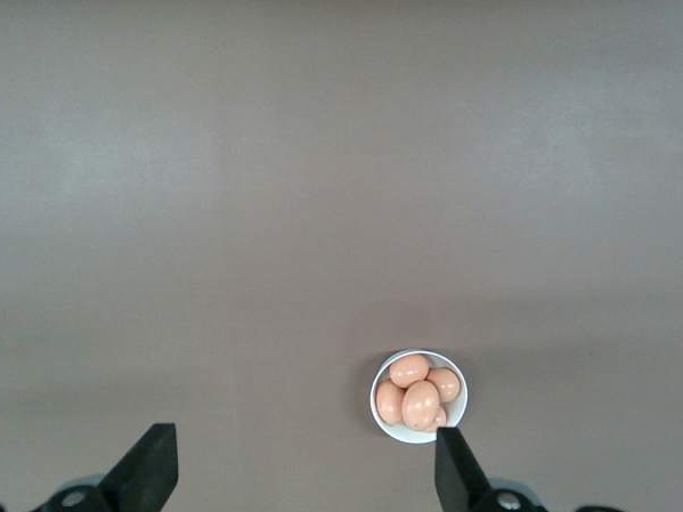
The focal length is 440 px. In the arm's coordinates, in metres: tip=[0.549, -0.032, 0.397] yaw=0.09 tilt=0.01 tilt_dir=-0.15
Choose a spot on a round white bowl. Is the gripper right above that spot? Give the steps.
Round white bowl: pixel (379, 415)
Going straight down, the gripper lands at: (324, 285)
Offset right in the image ≈ 0.065 m
Offset up in the image ≈ -0.156 m
Image right, in the arm's axes = (cos(yaw), sin(yaw)) = (cos(0.09), sin(0.09)) = (0.996, 0.090)
Image up, in the arm's axes = (-sin(yaw), cos(yaw)) = (-0.090, 0.996)
Move = offset right * image right + offset up * image up = 0.065 * (0.996, 0.090) + (-0.156) * (-0.090, 0.996) = (0.079, -0.150) m
Target = tip + move = (0.549, -0.032) + (0.079, -0.150) = (0.628, -0.182) m
Length of the move = sqrt(0.079^2 + (-0.150)^2) = 0.170 m
Lined up (within 0.02 m)? 0.170 >= 0.02, so no
